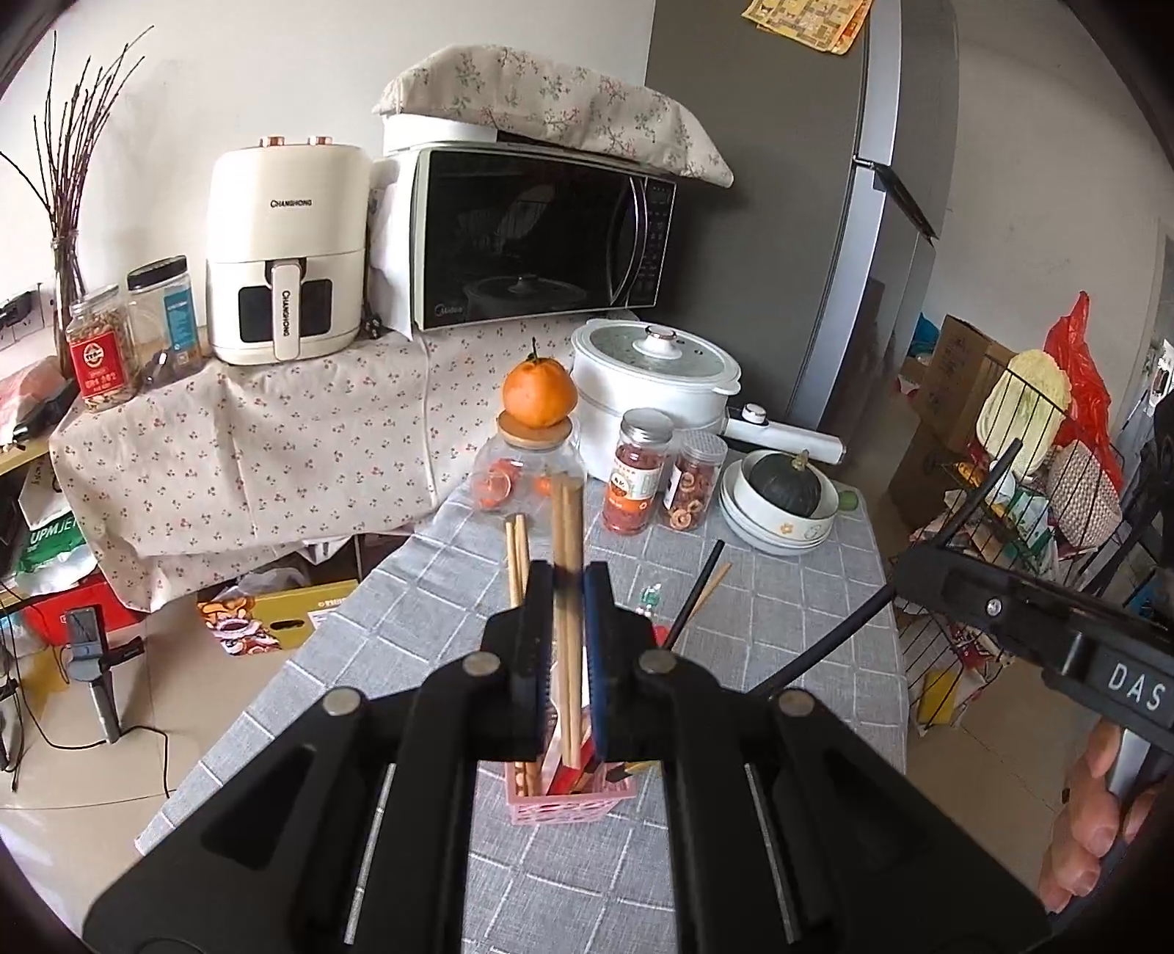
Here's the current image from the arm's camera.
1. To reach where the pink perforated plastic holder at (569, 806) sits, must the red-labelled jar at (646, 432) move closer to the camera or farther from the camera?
closer
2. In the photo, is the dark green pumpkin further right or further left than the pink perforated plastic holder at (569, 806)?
right
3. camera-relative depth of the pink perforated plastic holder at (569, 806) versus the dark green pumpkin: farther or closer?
closer
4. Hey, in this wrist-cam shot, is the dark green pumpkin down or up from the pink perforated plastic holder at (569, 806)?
up
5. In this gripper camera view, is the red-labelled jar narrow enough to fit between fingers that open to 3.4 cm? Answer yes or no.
no
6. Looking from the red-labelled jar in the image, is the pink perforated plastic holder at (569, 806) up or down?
down
